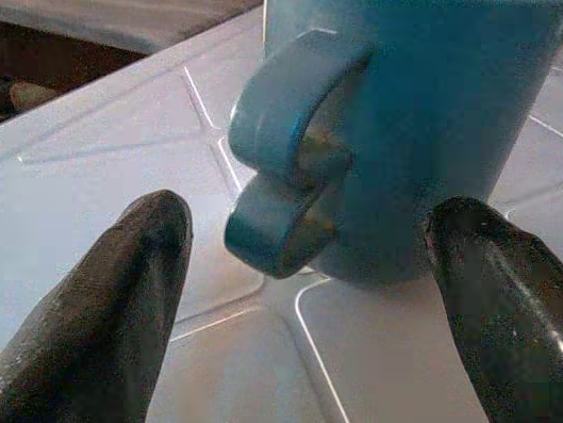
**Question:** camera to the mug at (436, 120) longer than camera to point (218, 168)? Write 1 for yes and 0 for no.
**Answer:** 0

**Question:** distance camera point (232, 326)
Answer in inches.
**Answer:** 4.9 in from the camera.

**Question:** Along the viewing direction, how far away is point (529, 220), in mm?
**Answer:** 187 mm from the camera.

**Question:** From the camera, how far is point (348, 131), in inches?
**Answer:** The depth is 3.7 in.

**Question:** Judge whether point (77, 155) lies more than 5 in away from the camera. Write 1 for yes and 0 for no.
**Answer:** 1

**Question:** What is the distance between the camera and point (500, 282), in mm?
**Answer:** It's roughly 71 mm from the lens.

